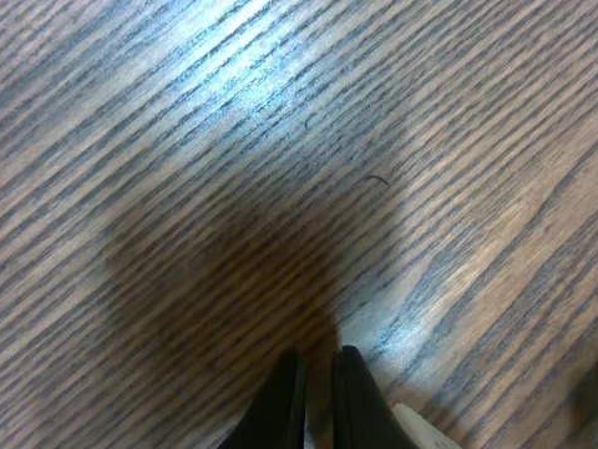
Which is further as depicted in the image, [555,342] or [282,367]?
[555,342]

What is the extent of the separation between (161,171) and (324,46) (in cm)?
4.6

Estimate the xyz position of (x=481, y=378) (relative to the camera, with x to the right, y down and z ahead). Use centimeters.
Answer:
(4.8, 4.1, 10.5)

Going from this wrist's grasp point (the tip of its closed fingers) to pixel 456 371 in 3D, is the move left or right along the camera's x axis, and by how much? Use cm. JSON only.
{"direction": "right", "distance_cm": 3.8}

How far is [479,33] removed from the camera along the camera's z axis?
9.4cm

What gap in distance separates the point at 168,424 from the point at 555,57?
13.0cm

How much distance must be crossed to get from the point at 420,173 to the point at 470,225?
0.060ft

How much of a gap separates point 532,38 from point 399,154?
44 millimetres

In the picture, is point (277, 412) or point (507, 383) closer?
point (277, 412)

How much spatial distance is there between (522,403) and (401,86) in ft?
0.29

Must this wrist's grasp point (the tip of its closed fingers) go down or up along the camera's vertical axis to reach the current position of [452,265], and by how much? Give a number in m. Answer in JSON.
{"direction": "up", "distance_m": 0.024}

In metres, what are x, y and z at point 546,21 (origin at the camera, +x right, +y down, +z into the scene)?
(0.060, -0.049, 0.095)

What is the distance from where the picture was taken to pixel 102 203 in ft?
0.30

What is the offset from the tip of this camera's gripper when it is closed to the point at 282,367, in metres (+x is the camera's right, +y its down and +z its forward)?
(-0.006, -0.006, -0.014)

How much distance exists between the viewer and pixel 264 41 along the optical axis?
90 mm

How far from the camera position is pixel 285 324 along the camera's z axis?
9.8 cm

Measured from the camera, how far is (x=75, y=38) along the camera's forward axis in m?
0.09

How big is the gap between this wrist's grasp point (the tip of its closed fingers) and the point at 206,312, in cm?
2.8

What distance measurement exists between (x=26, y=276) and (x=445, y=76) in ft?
0.35

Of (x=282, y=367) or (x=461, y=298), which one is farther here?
(x=461, y=298)

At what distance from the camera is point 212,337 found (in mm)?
97

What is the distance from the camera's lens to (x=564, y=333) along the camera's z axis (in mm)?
106

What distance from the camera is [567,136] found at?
3.90 inches

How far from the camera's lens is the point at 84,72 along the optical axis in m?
0.09

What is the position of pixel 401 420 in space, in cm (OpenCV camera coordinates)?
(2.6, 4.9, 9.9)
